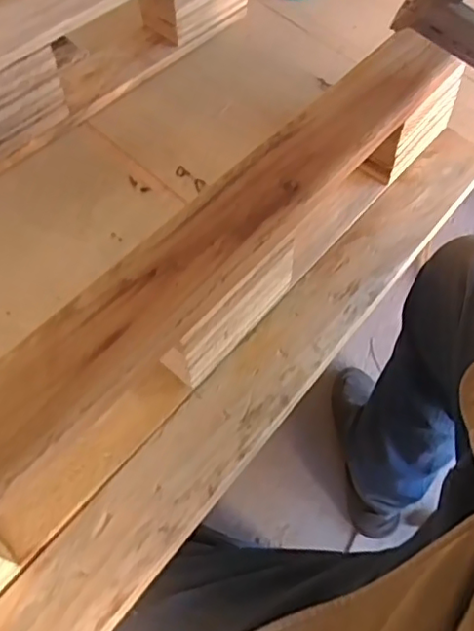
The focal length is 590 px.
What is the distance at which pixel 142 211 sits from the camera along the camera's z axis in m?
0.567

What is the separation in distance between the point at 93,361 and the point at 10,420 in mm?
51

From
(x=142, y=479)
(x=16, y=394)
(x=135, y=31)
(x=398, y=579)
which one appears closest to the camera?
(x=16, y=394)

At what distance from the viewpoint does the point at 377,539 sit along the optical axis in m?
0.981

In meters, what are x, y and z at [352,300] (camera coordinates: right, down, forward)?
(0.100, -0.015, 0.507)

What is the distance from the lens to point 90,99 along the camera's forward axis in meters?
0.606

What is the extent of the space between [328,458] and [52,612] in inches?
27.01

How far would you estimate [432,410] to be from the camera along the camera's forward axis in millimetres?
775

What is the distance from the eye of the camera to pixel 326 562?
53.7cm

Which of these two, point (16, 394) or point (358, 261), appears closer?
point (16, 394)

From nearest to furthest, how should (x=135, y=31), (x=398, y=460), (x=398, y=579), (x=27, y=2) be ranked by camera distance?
(x=398, y=579), (x=27, y=2), (x=135, y=31), (x=398, y=460)

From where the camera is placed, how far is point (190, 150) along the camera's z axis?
0.600 meters

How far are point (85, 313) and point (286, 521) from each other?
2.385 ft

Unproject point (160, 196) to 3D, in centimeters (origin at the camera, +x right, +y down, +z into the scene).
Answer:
(-7.4, -11.9, 57.7)

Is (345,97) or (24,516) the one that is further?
(345,97)

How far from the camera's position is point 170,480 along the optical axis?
44.3 centimetres

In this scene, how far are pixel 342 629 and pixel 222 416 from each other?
0.507 ft

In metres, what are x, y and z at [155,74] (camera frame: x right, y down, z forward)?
(-0.091, -0.268, 0.634)

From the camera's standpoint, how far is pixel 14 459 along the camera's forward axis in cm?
34.2

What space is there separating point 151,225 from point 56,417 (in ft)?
0.823

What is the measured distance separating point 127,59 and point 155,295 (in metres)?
0.378

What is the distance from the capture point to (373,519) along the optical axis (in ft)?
3.152

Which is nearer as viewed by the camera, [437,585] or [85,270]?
[437,585]
